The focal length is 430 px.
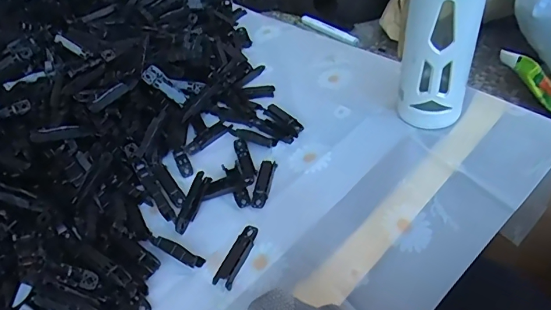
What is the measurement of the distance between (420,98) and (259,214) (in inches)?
8.46

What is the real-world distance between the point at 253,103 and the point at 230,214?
0.555 feet

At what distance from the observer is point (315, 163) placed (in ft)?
1.54

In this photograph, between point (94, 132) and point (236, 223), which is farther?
point (94, 132)

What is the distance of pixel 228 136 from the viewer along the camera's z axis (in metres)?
0.52

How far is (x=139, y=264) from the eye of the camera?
0.40 metres

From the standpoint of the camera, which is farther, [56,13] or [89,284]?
[56,13]

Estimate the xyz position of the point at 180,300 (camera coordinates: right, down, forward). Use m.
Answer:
(-0.084, 0.129, 0.380)

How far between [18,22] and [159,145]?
309mm

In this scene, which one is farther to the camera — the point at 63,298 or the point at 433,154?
the point at 433,154

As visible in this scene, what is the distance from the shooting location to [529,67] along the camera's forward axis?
0.60 meters

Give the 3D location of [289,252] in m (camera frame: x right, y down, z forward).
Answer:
(0.013, 0.090, 0.397)

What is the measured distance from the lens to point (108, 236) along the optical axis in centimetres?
41.0

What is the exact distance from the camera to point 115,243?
0.41 metres

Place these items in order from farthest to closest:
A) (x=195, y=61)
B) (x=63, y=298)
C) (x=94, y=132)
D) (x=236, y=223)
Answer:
(x=195, y=61), (x=94, y=132), (x=236, y=223), (x=63, y=298)

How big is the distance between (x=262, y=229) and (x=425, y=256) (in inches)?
6.01

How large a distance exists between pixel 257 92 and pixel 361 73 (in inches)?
5.85

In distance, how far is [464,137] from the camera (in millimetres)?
490

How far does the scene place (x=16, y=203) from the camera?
44.1 centimetres

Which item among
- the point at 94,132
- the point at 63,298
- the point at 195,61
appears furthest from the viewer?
the point at 195,61

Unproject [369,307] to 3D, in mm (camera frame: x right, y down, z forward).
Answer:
(79, 129, 362)

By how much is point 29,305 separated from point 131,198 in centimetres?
13.4

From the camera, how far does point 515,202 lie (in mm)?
414
